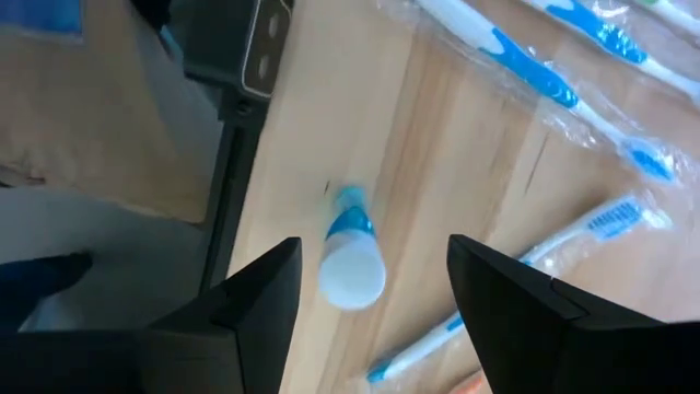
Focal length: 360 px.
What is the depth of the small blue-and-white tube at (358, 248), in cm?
12.0
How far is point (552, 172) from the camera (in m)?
0.192
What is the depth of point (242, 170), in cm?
19.2
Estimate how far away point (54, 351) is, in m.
0.034
